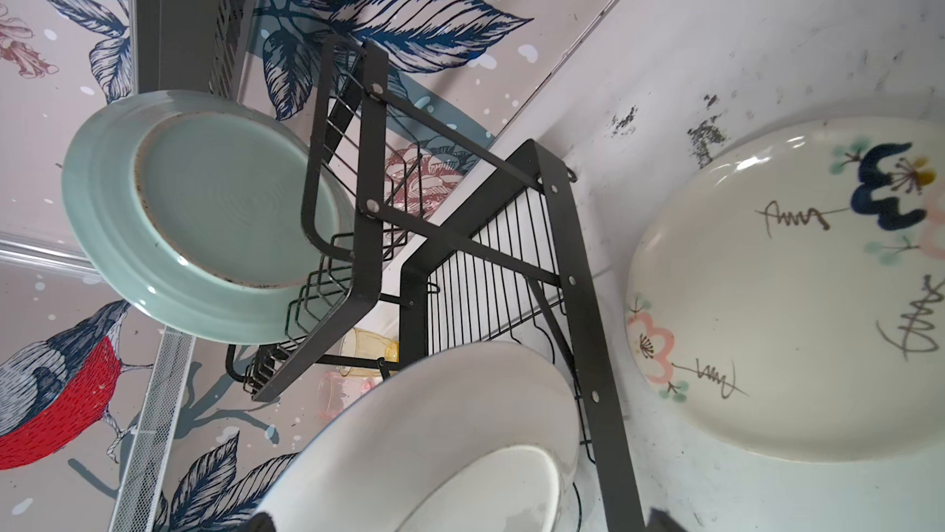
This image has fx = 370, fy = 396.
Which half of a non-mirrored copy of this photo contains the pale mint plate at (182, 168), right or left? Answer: left
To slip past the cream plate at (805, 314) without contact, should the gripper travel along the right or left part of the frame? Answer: left
